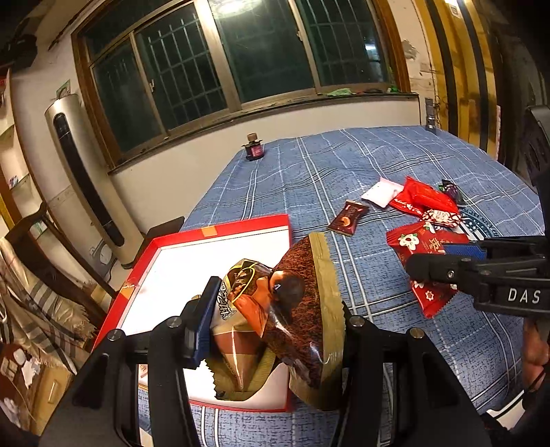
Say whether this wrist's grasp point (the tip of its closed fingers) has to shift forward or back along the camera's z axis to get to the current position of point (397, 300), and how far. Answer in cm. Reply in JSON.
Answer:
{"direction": "forward", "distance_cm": 6.0}

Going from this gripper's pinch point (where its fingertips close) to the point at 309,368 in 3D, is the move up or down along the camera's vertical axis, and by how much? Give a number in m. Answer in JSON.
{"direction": "down", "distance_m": 0.017}

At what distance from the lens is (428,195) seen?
26.7 cm

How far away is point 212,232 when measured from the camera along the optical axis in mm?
347

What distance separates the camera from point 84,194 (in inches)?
50.07

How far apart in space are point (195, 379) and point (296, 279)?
174 mm

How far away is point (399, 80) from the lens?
1015mm

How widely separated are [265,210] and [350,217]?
0.169m

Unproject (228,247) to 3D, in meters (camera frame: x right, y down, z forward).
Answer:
(-0.056, 0.035, 0.330)

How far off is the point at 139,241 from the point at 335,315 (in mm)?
2131

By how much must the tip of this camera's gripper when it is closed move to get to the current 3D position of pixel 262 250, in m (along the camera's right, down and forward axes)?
(-0.003, 0.001, 0.173)

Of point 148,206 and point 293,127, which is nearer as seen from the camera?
point 293,127

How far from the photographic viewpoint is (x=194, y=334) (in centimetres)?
7.2

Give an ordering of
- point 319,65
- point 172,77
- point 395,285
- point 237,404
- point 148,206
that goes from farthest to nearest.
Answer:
point 148,206
point 172,77
point 319,65
point 395,285
point 237,404

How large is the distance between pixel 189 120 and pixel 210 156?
0.424m

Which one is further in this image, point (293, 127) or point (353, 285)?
point (293, 127)

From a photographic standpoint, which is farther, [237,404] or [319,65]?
[319,65]

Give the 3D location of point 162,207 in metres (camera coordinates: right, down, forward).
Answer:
(-0.960, -0.168, 1.827)

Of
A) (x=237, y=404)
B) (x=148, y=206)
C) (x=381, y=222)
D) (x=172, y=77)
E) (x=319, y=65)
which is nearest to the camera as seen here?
(x=237, y=404)

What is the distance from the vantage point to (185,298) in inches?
10.31

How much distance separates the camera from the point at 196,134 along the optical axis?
1435 millimetres

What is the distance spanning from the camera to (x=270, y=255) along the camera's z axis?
291 millimetres

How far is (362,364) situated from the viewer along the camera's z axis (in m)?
0.053

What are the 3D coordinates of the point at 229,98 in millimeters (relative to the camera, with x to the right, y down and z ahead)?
(-262, -946, 1365)

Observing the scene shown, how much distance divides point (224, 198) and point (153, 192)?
5.116ft

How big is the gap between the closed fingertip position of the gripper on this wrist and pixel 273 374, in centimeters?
10.3

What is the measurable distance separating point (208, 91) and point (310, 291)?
5.876ft
